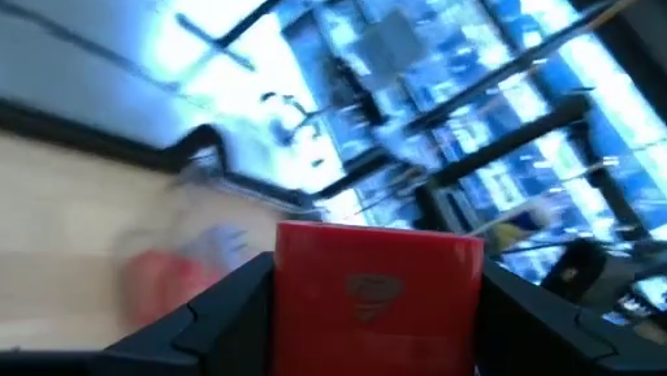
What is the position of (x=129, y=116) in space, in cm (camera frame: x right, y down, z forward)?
(-86.5, -30.2, 176.7)

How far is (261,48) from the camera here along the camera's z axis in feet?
11.18

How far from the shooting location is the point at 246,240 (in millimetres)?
519

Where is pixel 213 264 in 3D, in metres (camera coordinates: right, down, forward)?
(-0.104, 0.067, 0.361)

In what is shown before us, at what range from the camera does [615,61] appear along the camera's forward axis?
2799 mm

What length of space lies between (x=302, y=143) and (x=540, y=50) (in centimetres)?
186.7

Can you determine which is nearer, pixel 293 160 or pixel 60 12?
pixel 60 12

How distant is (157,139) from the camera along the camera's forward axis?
1.85 m

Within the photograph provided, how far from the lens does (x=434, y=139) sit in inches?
133.91

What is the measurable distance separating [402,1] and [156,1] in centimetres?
209.4

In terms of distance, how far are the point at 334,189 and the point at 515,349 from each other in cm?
231.9

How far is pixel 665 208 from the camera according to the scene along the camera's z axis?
8.415 ft

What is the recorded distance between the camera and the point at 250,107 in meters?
2.80

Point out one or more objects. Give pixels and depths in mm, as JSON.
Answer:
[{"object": "block", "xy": [377, 311], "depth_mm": 86}]

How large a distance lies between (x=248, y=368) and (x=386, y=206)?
96.94 inches

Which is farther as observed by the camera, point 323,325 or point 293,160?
point 293,160

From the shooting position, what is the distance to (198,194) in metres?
0.48

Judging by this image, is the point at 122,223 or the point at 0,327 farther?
the point at 122,223
